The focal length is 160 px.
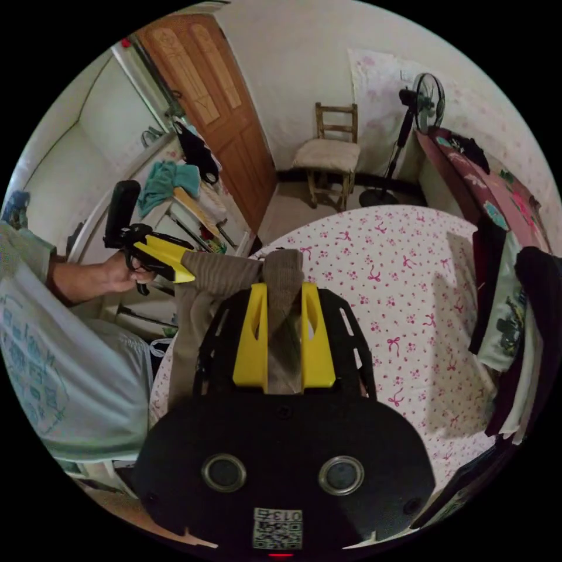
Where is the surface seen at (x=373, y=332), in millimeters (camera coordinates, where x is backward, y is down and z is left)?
(-239, 77, -150)

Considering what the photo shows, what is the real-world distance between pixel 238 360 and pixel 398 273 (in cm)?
31.4

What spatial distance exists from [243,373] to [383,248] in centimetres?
33.3

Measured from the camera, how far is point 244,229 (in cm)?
94.3

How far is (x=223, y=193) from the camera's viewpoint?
27.90 inches

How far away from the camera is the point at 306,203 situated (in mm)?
1376

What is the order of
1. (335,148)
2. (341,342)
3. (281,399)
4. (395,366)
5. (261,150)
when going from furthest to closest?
(261,150) > (335,148) > (395,366) > (341,342) > (281,399)

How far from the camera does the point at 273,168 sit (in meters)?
1.413

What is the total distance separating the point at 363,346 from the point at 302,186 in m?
1.769

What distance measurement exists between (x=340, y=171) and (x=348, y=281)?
92.4cm

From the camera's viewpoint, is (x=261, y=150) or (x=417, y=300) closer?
(x=417, y=300)

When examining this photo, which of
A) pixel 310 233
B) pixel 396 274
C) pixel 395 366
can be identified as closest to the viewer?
pixel 395 366

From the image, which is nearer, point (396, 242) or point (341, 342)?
point (341, 342)

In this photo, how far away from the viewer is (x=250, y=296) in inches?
4.00

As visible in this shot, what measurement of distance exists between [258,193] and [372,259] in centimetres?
124.7

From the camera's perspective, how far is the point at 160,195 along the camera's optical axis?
39.3 cm

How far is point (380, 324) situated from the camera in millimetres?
241

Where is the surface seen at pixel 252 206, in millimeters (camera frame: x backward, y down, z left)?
(-1190, -621, 230)

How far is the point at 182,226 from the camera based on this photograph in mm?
544

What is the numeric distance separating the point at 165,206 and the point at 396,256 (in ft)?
2.185

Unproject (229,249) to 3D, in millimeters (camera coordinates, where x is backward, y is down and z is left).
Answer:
(-846, -194, 281)

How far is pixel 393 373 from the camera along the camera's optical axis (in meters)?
0.207

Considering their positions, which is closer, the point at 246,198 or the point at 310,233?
the point at 310,233
